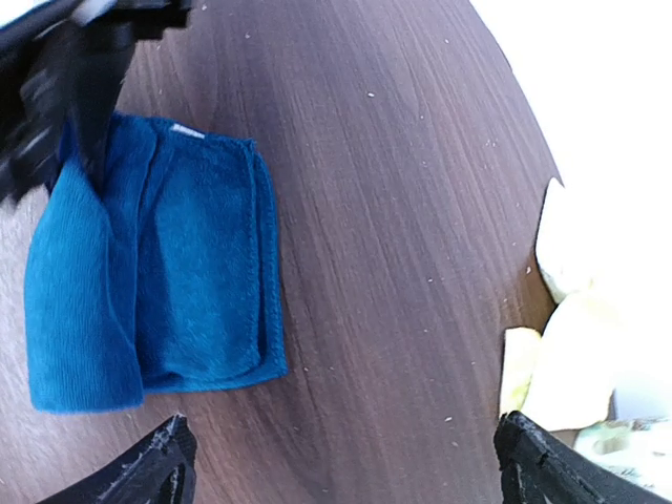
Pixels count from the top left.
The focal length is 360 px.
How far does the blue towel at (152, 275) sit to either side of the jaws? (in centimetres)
left: 10.0 cm

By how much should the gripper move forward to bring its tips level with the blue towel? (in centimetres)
about 8.5 cm

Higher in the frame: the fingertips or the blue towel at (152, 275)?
the blue towel at (152, 275)

